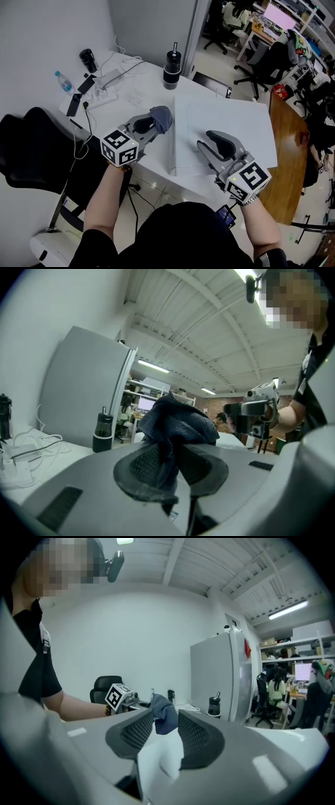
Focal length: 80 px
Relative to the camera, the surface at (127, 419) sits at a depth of 207 centimetres.
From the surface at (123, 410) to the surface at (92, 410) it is 170 centimetres.
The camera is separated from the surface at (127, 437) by 235 centimetres.
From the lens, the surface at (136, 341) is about 222 centimetres away.
